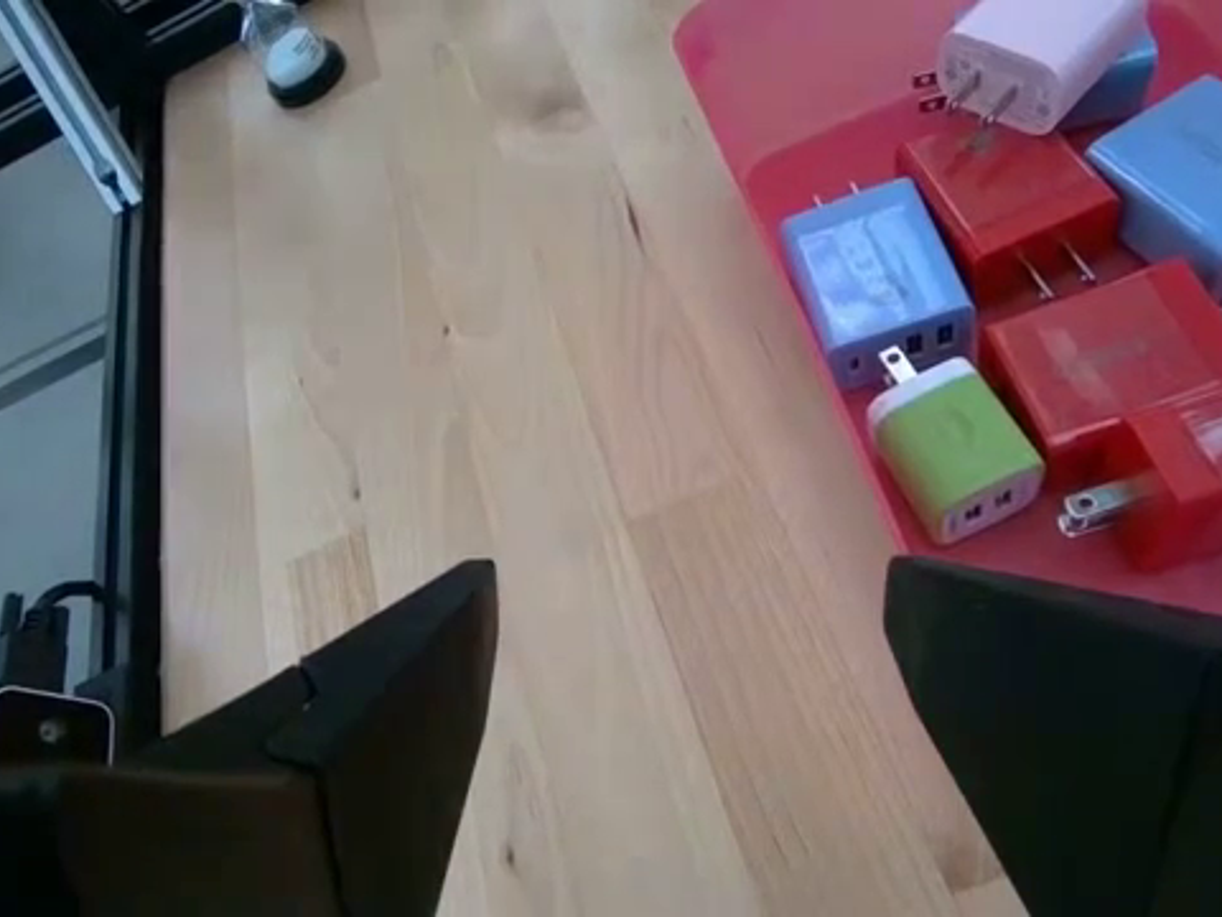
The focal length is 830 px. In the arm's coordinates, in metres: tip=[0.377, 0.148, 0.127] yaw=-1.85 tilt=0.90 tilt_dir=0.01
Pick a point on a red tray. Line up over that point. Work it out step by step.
Red tray: at (800, 64)
Spot straight below the gripper: (839, 753)
Gap right in the image ≈ 0.017 m, ignoring height (the point only appears left of the landing spot because of the viewpoint)
Gap up in the image ≈ 0.236 m
Image right, in the arm's axes = (cos(yaw), sin(yaw)) = (cos(-1.85), sin(-1.85)) = (-0.276, -0.961)
Image up, in the arm's axes = (-sin(yaw), cos(yaw)) = (0.961, -0.276)
Move = gap right · image right + gap up · image up = 0.017 · (-0.276, -0.961) + 0.236 · (0.961, -0.276) = (0.222, -0.081) m
New position = tip + move = (0.377, 0.148) + (0.222, -0.081) = (0.599, 0.067) m
Length of the move = √(0.222² + (-0.081)²) = 0.236 m
Lined up already (within 0.02 m)? 0.236 ≥ 0.02, so no
